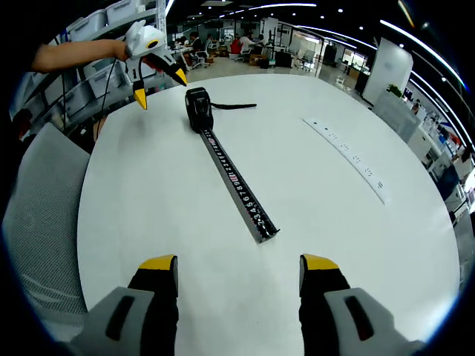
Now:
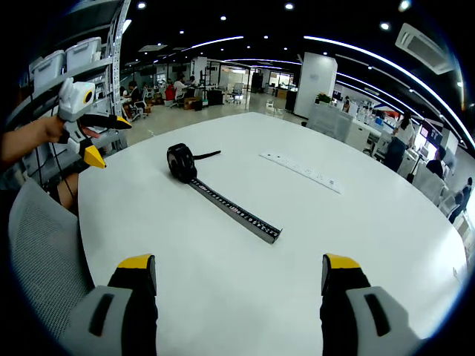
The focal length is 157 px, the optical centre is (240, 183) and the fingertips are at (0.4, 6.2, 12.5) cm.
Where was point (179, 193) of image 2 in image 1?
[185, 143]
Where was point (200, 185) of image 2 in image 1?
[211, 138]
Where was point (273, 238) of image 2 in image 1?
[263, 237]
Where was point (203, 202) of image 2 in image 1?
[205, 159]
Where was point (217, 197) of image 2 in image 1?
[221, 156]
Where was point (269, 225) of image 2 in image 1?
[267, 215]
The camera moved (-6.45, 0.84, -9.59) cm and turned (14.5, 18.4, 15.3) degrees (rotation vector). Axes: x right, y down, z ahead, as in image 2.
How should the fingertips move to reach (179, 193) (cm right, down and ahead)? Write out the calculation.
Same point in image 1: (185, 143)
Lens distortion: small
Without the rotation = (185, 143) rotated by (-14.5, -18.4, -15.3) degrees = (116, 206)
Parallax in x = 116 - 179 = -63 px
Pixels from centre = 116 - 240 = -124 px
Depth = (focal length · move right - pixels from centre · move ahead) / parallax = (157 · (-6.45) - (-124) · (-9.59)) / (-63) = (-1012.65 - 1189.16) / (-63) = -2201.81 / (-63) = 34.9 cm
Right of the camera ≈ -14.2 cm
Down from the camera ≈ 2.4 cm
Offset = (right, down, depth) - fingertips = (-14.2, 2.4, 34.9) - (0.4, 6.2, 12.5) = (-14.6, -3.8, 22.4) cm
Would the fingertips close on that exact spot? no
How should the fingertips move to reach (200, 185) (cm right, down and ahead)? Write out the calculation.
Same point in image 1: (211, 138)
Lens distortion: small
Without the rotation = (211, 138) rotated by (-14.5, -18.4, -15.3) degrees = (149, 193)
Parallax in x = 149 - 200 = -51 px
Pixels from centre = 149 - 240 = -91 px
Depth = (focal length · move right - pixels from centre · move ahead) / parallax = (157 · (-6.45) - (-91) · (-9.59)) / (-51) = (-1012.65 - 872.69) / (-51) = -1885.34 / (-51) = 37.0 cm
Right of the camera = (x - centre x) · depth / focal length = (200 - 240) · 37.0 / 157 = -9.4 cm
Down from the camera = (y - centre y) · depth / focal length = (185 - 183) · 37.0 / 157 = 0.5 cm
Offset = (right, down, depth) - fingertips = (-9.4, 0.5, 37.0) - (0.4, 6.2, 12.5) = (-9.8, -5.7, 24.5) cm
Would the fingertips close on that exact spot? no
